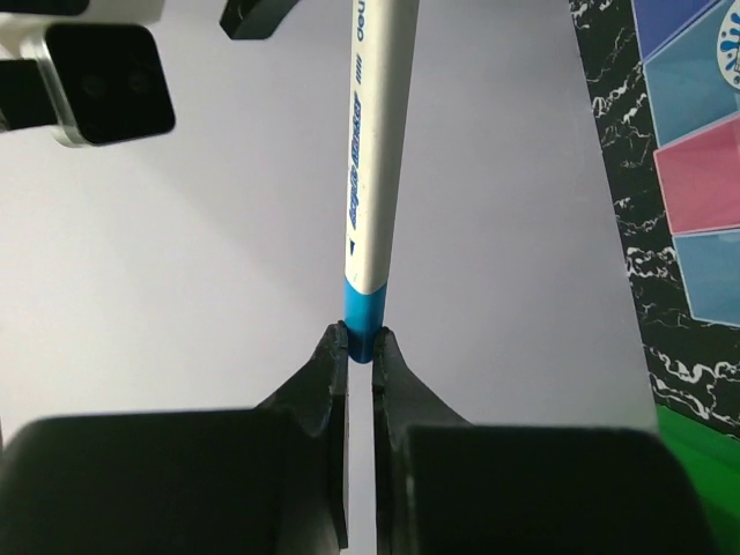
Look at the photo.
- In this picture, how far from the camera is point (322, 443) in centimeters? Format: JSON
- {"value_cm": 6.5}
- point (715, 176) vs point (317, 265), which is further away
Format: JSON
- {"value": "point (317, 265)"}
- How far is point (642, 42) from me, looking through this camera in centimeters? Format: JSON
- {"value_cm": 37.2}
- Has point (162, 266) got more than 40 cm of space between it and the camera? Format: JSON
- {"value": true}
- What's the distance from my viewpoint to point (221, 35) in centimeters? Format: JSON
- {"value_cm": 63.6}
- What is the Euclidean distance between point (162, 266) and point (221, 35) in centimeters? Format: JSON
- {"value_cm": 33.9}
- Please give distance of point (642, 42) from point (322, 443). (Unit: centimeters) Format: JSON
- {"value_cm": 44.6}
